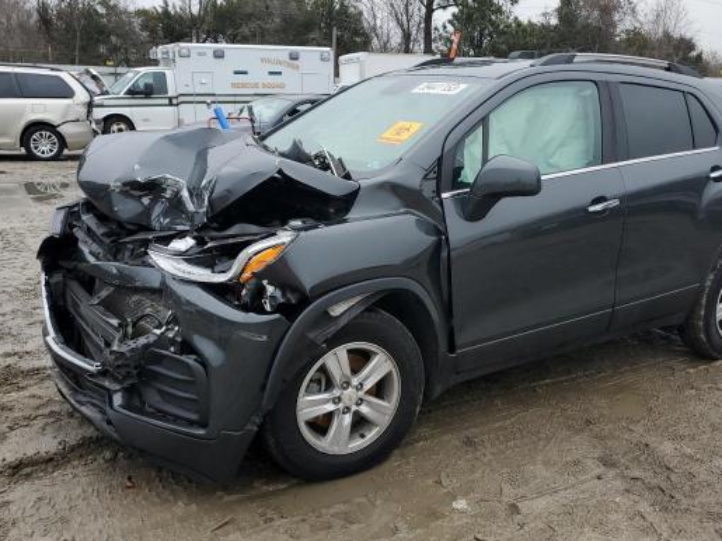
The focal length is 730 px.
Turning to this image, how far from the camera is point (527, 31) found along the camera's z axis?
3526 centimetres

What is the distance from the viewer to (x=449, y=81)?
379 centimetres

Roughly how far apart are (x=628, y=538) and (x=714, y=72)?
4452cm

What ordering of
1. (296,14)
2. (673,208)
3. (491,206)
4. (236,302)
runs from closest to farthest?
(236,302) → (491,206) → (673,208) → (296,14)

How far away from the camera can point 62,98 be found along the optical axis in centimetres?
1451

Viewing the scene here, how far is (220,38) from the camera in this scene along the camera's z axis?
37.8m

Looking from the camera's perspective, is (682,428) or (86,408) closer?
(86,408)

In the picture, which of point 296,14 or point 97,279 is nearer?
point 97,279

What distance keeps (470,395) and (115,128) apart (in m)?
14.1

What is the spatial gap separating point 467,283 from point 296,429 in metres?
0.99

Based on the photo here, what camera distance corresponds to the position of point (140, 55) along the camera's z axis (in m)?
37.4

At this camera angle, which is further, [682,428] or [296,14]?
[296,14]

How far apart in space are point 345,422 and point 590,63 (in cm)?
238

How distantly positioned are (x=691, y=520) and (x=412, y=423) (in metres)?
1.24

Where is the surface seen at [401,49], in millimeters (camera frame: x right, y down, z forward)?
(2163, -11750, 38400)

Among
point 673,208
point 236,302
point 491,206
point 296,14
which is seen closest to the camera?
point 236,302

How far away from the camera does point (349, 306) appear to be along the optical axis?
9.69 feet

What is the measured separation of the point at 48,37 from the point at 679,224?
36.3 metres

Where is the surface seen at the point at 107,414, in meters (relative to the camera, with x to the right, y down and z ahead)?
(-0.98, 0.56, 2.90)

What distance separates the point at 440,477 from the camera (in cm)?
327

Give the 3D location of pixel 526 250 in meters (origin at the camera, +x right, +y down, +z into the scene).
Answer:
(0.79, -0.10, 3.44)

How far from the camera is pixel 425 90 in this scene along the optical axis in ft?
12.5

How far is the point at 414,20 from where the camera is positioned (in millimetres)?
37543
